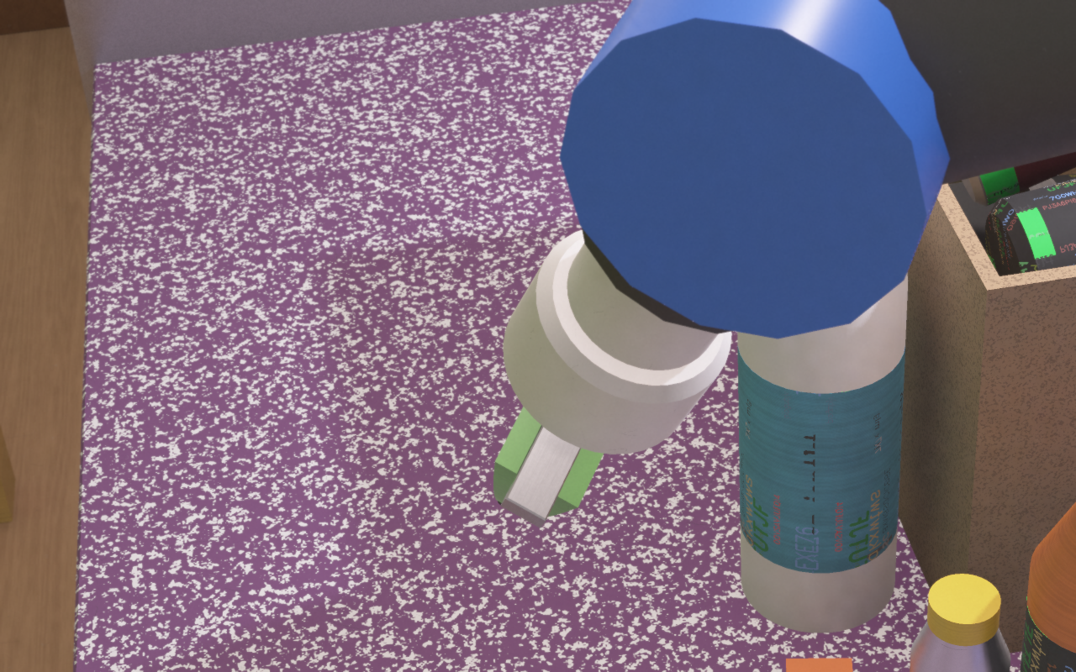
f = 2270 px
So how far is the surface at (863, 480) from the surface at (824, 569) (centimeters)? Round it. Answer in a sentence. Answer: The surface at (863, 480) and the surface at (824, 569) are 5 cm apart.
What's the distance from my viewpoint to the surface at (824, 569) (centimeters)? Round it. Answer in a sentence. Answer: The image puts the surface at (824, 569) at a depth of 107 cm.
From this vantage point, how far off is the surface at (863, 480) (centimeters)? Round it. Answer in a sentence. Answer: The surface at (863, 480) lies at roughly 104 cm from the camera.
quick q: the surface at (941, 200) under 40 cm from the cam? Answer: nope
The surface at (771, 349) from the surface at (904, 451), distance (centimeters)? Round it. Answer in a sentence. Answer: A string stretched from the surface at (771, 349) to the surface at (904, 451) would measure 16 cm.
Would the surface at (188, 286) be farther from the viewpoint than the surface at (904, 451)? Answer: yep
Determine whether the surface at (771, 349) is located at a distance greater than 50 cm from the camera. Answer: yep
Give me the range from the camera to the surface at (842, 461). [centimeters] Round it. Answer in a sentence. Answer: Seen from the camera, the surface at (842, 461) lies at a depth of 103 cm.
